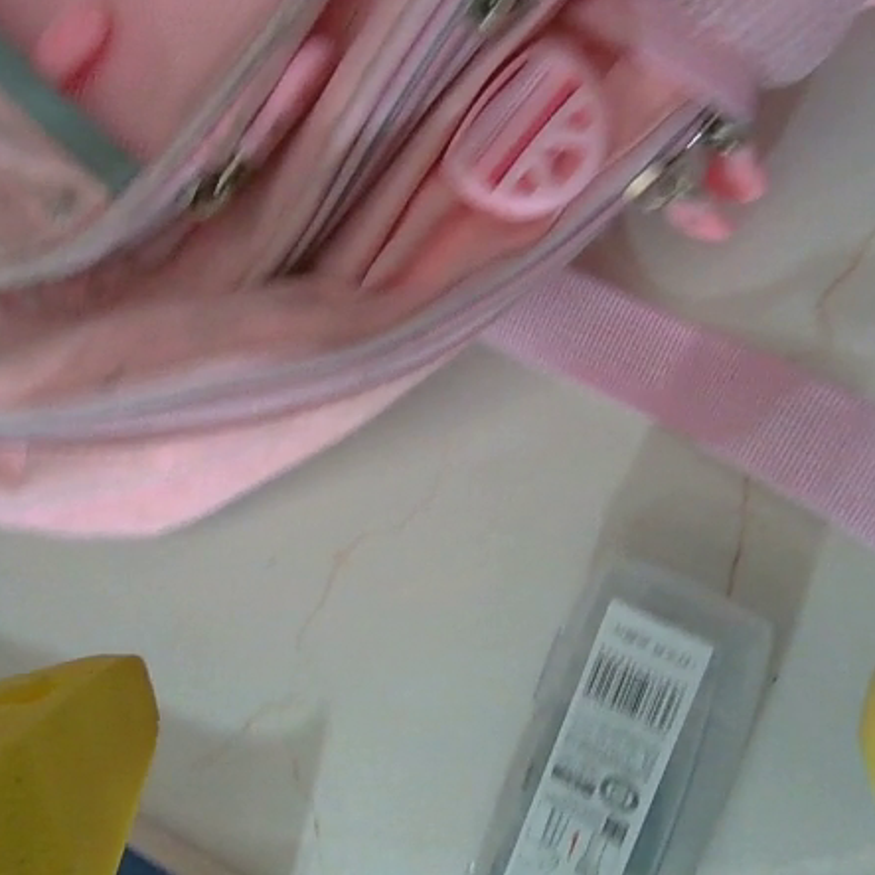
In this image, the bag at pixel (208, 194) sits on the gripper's left.
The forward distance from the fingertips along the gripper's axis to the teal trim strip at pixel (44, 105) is 112 mm.
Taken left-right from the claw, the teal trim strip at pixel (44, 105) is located 102 mm to the left.
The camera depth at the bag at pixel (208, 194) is 170 mm.
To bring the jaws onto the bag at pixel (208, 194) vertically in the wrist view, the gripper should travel 40 mm up.
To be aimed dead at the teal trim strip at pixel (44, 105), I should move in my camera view up.
